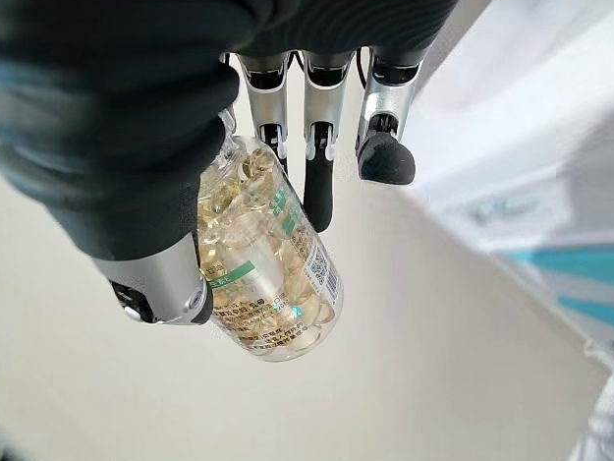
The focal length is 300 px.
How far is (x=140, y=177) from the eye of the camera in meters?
0.049

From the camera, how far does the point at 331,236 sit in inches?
22.29

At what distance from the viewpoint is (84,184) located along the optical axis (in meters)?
0.046

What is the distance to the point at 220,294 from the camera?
102 mm

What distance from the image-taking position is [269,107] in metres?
0.115

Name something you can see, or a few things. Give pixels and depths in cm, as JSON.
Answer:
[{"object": "bottle", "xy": [266, 263], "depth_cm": 10.3}]

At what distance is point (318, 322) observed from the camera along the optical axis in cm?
12.3

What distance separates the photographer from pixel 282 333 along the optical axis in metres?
0.116

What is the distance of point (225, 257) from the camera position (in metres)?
0.096

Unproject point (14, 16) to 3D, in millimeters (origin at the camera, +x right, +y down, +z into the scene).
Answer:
(-32, -24, 32)
